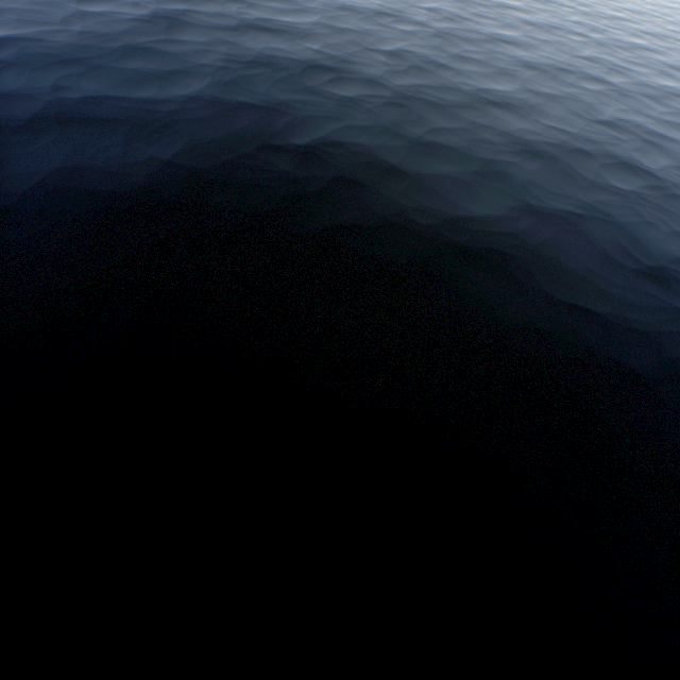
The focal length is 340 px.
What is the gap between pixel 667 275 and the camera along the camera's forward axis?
1752 centimetres

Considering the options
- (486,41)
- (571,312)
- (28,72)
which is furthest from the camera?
(486,41)

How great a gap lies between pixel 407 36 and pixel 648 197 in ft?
90.2

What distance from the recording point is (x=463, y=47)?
35094 mm

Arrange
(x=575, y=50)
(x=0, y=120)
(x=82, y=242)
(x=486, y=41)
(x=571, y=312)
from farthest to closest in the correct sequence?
1. (x=575, y=50)
2. (x=486, y=41)
3. (x=0, y=120)
4. (x=571, y=312)
5. (x=82, y=242)

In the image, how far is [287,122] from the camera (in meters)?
20.2

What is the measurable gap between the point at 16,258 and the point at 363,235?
12977 mm

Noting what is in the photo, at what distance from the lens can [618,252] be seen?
1806cm

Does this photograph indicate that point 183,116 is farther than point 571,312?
Yes

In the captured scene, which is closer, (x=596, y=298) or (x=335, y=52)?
(x=596, y=298)

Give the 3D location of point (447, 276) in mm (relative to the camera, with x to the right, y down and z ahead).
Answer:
(4701, -2756, 14820)

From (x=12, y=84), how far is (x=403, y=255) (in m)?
22.3

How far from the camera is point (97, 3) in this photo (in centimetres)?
2586

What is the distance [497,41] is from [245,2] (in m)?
27.5

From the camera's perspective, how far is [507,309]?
1424 cm

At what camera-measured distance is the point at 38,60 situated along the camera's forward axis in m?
19.6

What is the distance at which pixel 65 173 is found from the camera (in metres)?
14.6

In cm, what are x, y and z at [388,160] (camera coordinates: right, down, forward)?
(278, -1029, 1955)

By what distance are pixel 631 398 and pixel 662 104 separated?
41175mm

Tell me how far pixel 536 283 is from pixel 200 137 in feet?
59.9

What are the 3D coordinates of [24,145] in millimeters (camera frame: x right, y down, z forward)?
(-14116, -8736, 15234)

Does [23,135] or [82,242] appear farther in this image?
[23,135]

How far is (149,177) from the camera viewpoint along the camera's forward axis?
15.3 metres
